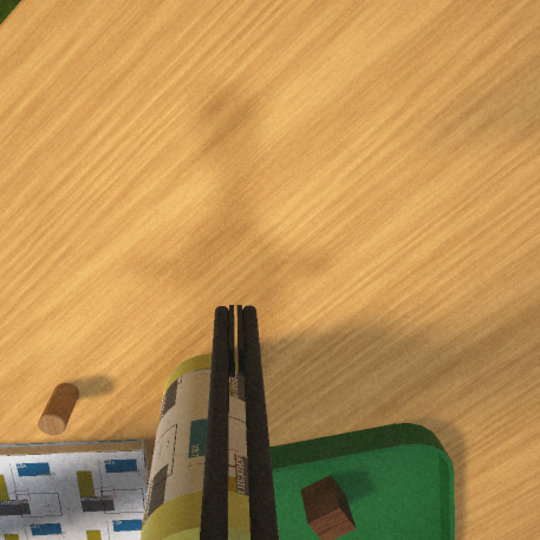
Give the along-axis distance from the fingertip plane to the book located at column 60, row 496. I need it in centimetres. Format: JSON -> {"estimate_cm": 11.3}
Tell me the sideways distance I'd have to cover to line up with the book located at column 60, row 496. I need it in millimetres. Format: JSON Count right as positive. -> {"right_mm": -133}
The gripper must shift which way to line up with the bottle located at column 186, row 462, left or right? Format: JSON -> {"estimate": "left"}
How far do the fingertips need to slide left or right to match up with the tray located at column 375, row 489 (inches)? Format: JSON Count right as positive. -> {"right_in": 4.5}
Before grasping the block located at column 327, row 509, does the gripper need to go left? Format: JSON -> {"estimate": false}
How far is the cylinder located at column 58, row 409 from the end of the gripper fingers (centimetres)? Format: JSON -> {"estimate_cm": 20.6}
